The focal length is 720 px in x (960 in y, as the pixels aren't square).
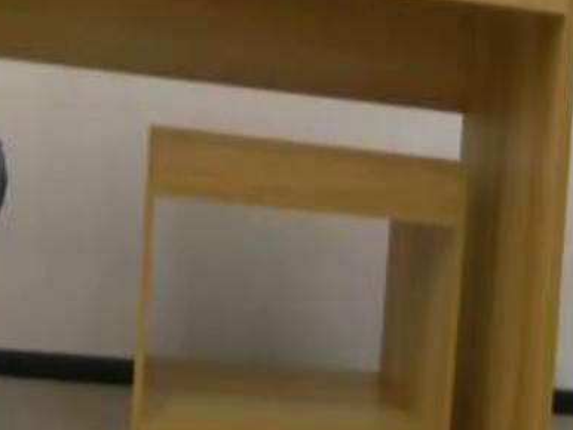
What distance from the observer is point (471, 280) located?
57.70 inches

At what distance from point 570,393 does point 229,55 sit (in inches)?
45.41

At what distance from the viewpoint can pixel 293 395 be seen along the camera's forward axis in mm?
1491

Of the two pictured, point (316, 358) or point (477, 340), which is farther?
point (316, 358)

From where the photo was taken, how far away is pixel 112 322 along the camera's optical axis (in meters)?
1.70

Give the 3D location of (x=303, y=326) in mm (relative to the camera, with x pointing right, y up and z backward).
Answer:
(37, -205, -1787)

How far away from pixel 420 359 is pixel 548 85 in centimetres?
47.9

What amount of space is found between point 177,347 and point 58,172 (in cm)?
42.4

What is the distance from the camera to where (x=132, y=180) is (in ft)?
5.60

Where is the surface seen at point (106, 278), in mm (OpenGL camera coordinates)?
(-434, -112, -1700)

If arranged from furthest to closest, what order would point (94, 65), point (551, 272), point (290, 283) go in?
point (290, 283) → point (94, 65) → point (551, 272)

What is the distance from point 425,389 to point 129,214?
0.75 m

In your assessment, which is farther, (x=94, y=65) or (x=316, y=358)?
(x=316, y=358)

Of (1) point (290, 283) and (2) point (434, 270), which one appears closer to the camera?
(2) point (434, 270)

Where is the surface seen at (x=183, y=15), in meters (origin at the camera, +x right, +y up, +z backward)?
(-0.208, 0.298, -1.405)

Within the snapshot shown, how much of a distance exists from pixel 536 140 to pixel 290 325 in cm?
74.1

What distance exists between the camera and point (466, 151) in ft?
4.99

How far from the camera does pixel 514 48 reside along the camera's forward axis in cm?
134.1

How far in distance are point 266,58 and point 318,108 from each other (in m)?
0.37

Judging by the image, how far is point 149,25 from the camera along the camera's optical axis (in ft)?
4.58

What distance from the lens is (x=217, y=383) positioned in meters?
1.50

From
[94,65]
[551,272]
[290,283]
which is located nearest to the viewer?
[551,272]

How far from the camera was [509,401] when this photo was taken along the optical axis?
1.30 metres
